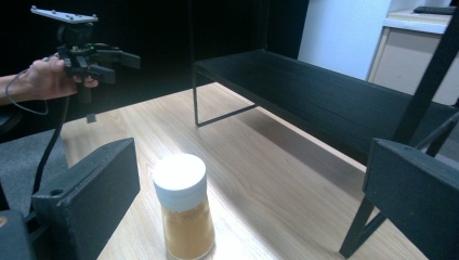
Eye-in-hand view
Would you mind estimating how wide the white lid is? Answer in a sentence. Width-wise, the white lid comes in at 63mm.
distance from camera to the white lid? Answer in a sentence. The white lid sits 294mm from the camera.
